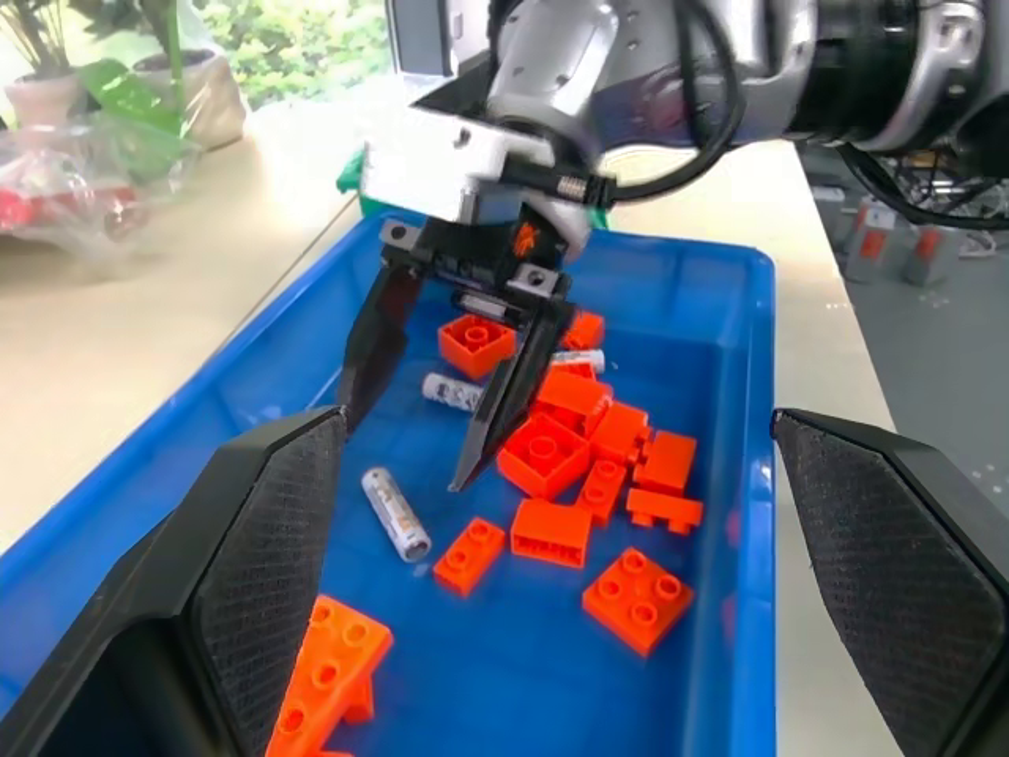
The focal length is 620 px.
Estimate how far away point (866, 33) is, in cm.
22.1
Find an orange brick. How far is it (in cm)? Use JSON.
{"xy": [636, 598], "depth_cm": 22.1}
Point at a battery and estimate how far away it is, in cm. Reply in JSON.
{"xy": [390, 505], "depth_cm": 25.8}
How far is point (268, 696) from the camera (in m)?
0.071
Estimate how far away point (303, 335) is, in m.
0.311
